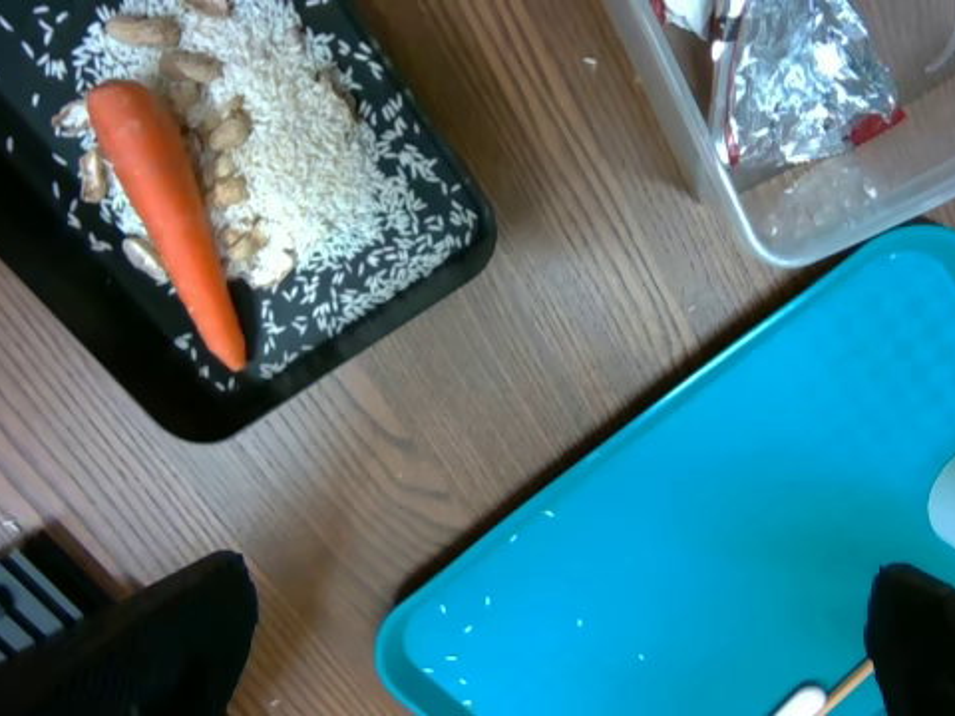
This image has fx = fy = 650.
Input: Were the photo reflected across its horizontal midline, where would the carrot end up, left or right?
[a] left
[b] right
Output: a
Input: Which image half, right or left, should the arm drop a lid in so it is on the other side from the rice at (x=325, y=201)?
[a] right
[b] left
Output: a
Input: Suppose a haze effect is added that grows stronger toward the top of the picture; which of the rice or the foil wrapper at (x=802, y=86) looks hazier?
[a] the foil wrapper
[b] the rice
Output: a
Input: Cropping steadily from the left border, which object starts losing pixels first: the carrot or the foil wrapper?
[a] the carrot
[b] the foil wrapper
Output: a
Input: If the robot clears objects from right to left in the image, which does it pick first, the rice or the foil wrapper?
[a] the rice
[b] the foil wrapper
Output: b
